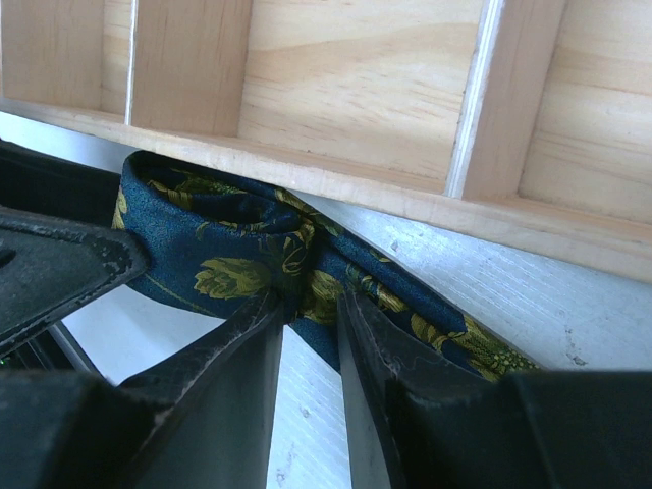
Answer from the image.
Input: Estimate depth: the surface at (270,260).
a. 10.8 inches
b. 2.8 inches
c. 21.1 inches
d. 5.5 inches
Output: d.
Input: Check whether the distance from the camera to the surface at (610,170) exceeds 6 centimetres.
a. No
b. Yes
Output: b.
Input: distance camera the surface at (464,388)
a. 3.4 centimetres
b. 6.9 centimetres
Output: b.
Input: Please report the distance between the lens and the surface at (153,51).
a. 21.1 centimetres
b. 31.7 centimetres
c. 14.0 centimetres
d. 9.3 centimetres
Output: c.
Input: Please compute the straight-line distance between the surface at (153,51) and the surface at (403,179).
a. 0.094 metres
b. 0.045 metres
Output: a.
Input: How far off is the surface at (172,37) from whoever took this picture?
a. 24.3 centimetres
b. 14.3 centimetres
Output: b.
